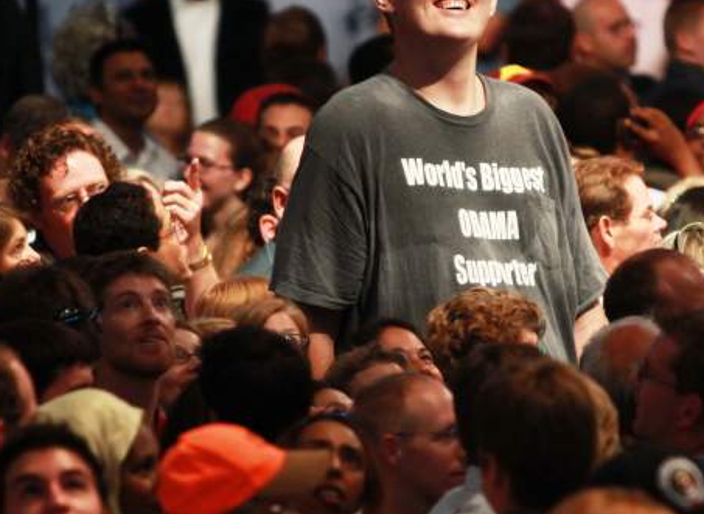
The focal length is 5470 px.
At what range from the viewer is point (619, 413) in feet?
42.6

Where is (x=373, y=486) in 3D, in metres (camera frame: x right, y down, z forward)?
(0.05, 0.51, 12.11)

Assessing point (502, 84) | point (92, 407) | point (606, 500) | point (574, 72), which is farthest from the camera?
point (574, 72)

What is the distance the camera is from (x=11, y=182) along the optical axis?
16.7 meters

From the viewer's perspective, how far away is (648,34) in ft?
82.5

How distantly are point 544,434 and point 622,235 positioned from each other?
5.54 meters

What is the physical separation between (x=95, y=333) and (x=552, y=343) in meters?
1.26

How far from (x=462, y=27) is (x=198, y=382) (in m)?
1.52

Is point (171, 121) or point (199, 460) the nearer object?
point (199, 460)

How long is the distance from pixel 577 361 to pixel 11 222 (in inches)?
91.8

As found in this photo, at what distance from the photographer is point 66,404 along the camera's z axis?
12.3 metres

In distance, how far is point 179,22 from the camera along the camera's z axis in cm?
2484

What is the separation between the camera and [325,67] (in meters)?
22.4

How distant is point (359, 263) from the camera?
1420 cm

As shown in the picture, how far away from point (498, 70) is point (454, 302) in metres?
8.49

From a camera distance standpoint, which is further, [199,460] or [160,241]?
[160,241]

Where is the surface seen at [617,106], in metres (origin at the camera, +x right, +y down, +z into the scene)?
(0.93, -0.53, 19.18)

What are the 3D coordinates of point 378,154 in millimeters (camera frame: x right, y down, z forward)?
(68, -265, 14147)

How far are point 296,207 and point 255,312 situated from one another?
35 cm

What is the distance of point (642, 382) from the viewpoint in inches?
494

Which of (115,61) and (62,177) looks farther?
(115,61)

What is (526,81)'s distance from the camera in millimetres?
19087

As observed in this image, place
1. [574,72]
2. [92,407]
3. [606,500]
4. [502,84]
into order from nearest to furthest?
[606,500] < [92,407] < [502,84] < [574,72]
